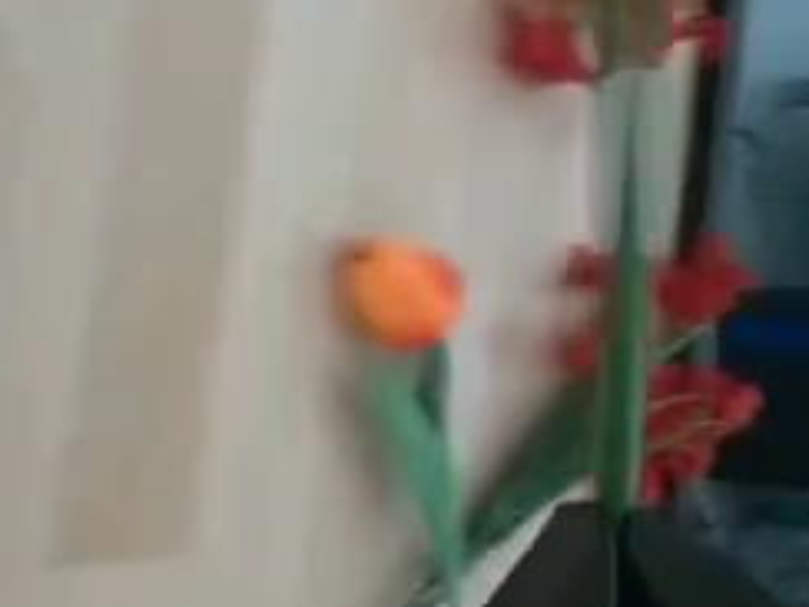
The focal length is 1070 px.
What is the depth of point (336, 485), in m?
0.382
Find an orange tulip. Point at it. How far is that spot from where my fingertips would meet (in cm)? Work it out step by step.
Where the fingertips would meet: pixel (625, 538), depth ≈ 10.9 cm
Orange tulip: pixel (399, 273), depth ≈ 36.7 cm
Ahead = object depth - fingertip depth = 36.7 - 10.9 = 25.8 cm
Right of the fingertips ≈ -5.2 cm
Down from the fingertips ≈ -4.7 cm
Total distance = sqrt(ahead^2 + right^2 + down^2) = sqrt(25.8^2 + (-5.2)^2 + (-4.7)^2) = 26.7 cm
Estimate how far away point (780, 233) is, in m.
2.829
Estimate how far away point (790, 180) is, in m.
2.848
